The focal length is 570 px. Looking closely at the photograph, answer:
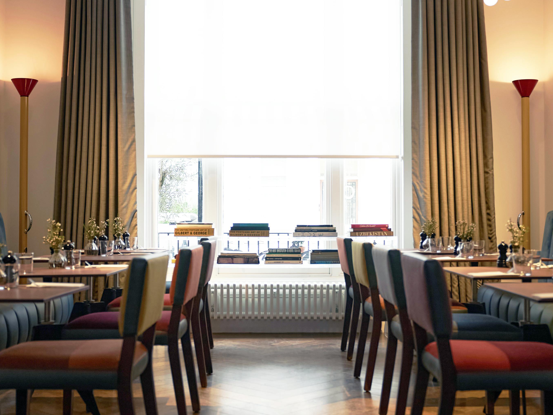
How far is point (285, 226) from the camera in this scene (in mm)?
5660

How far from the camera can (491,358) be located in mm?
1954

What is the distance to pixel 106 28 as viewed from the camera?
17.4 ft

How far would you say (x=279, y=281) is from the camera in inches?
217

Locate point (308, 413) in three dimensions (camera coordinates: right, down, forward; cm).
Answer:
(17, 110, 301)

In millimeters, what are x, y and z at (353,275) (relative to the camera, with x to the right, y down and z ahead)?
(556, 486, 4082)

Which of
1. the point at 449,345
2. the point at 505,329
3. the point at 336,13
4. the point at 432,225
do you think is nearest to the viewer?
the point at 449,345

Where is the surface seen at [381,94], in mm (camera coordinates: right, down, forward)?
(1012, -1086, 5515)

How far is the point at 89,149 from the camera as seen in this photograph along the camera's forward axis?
5247mm

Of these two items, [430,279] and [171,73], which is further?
[171,73]

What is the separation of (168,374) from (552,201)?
147 inches

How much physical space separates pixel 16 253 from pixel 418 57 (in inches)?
150

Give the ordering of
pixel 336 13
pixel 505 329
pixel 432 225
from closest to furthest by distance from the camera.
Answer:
pixel 505 329, pixel 432 225, pixel 336 13

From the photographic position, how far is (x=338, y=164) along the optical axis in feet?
18.6

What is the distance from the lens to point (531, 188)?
5.41 metres

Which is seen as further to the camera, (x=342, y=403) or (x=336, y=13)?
(x=336, y=13)

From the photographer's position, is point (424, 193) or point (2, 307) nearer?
point (2, 307)

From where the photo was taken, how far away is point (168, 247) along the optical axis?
5690 millimetres

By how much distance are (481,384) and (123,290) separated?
1268mm

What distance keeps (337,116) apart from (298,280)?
1.63 meters

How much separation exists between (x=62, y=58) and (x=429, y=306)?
472 centimetres

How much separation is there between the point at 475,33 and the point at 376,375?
3306 millimetres

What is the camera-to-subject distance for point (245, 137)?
5.49 m
